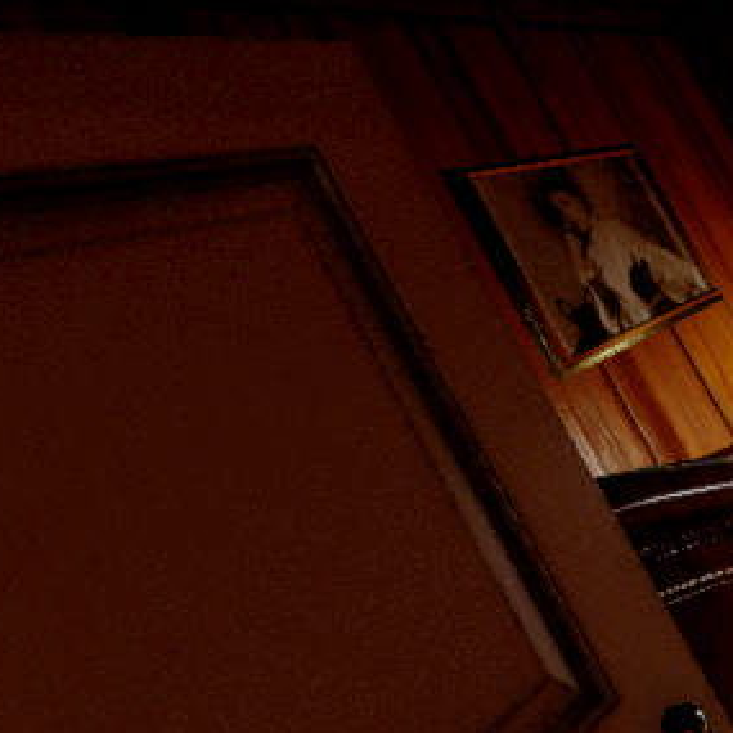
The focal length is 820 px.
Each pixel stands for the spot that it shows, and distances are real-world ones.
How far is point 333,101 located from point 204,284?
0.34 m

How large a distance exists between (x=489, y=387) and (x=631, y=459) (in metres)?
1.35

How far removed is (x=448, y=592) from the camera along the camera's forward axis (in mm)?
782

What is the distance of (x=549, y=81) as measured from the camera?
275cm

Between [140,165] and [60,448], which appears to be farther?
[140,165]

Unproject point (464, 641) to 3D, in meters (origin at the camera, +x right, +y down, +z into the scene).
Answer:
(0.10, 0.26, 0.77)

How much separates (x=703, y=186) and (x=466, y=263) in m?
2.46

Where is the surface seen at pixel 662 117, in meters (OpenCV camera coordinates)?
(1.17, -0.97, 3.13)

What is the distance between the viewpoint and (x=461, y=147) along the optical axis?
2.31 metres

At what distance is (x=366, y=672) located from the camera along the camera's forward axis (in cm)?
70

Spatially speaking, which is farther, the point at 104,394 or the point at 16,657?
the point at 104,394

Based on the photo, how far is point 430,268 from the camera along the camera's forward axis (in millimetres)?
966

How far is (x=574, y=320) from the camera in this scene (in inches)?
88.2

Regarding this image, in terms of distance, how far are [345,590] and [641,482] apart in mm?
728

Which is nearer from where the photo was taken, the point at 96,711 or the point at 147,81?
the point at 96,711

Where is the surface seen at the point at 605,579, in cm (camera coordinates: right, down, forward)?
(27, 24, 90)

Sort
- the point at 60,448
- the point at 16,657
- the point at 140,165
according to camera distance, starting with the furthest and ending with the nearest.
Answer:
the point at 140,165, the point at 60,448, the point at 16,657

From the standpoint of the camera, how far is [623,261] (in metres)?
2.51

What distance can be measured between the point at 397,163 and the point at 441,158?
4.18ft

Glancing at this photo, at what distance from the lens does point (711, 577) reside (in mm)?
1271

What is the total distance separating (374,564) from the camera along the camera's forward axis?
75cm

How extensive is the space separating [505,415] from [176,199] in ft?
1.37

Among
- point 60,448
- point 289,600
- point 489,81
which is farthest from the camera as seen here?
point 489,81
